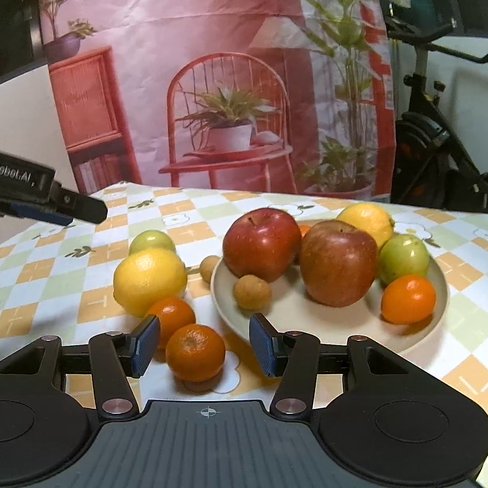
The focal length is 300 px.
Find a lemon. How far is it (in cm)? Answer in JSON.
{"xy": [147, 276], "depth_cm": 22.4}
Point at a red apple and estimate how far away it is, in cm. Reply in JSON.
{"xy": [261, 244], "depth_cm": 22.2}
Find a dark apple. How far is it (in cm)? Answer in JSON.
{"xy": [337, 255], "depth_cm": 18.0}
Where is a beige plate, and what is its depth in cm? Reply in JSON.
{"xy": [291, 310], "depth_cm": 21.7}
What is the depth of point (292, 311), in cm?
21.7
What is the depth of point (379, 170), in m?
1.035
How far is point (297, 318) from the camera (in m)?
0.209
